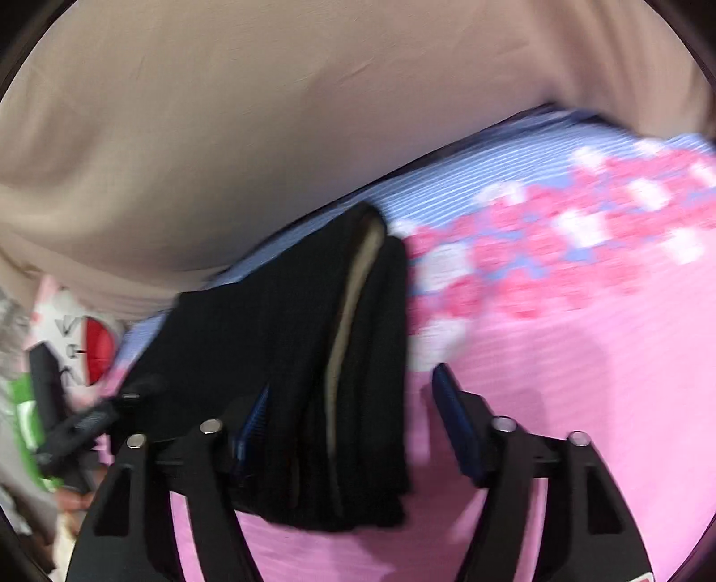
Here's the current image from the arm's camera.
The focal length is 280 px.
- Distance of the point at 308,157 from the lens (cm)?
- Approximately 19.7 cm.
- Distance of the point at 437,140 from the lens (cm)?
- Approximately 21.4 cm.
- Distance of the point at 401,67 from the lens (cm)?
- Approximately 13.7 cm.
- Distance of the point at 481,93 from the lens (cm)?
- Approximately 16.1 cm.
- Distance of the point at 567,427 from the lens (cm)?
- Approximately 8.3 cm.
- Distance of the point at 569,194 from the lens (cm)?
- Approximately 14.9 cm.
